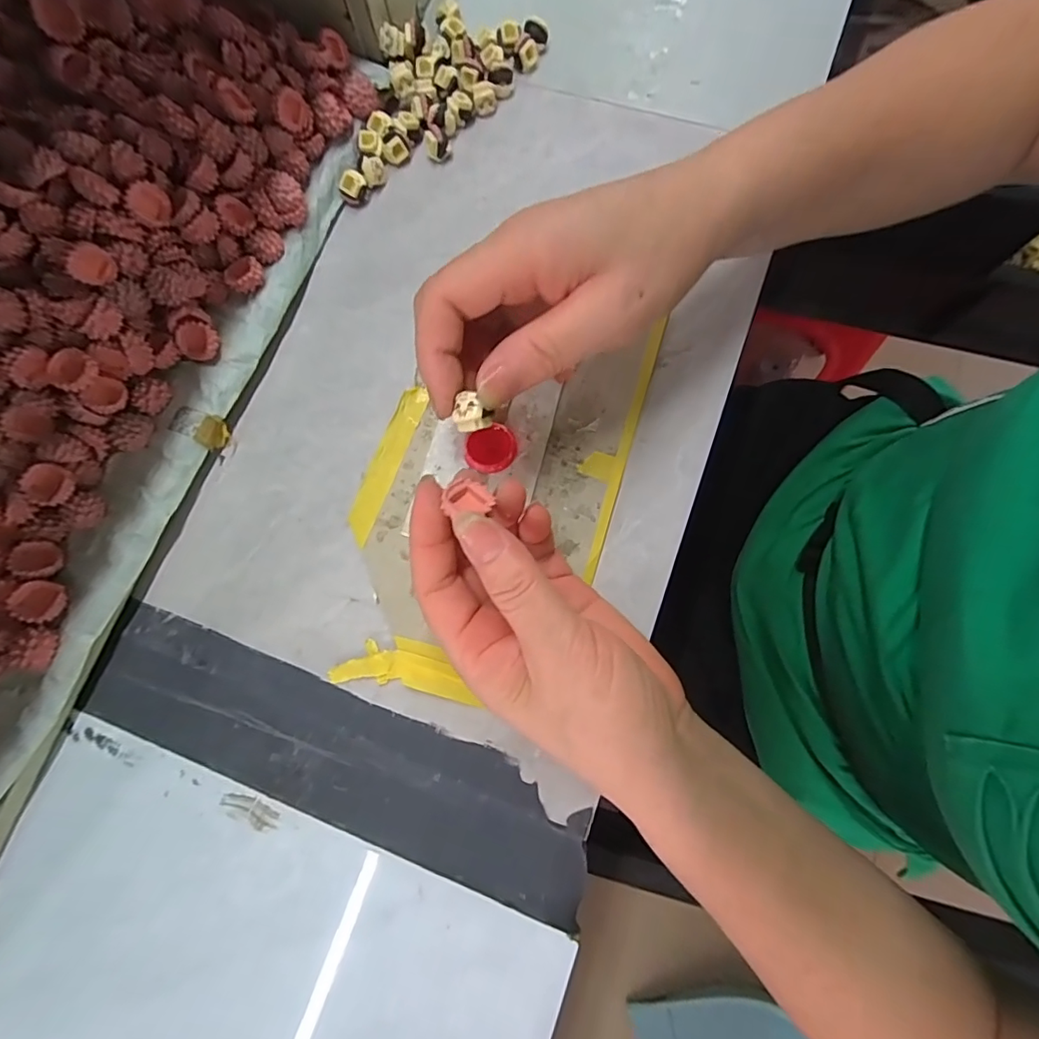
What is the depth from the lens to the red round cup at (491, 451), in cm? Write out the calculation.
Edges: (464, 448), (518, 448)
Real size parallel to the image plane ~ 2.8 cm
Size in the image = 518 - 464 = 54 px
Focal length ~ 500 px
Depth = focal length * real size / size in the image = 500 * 2.8 / 54 = 25.9 cm
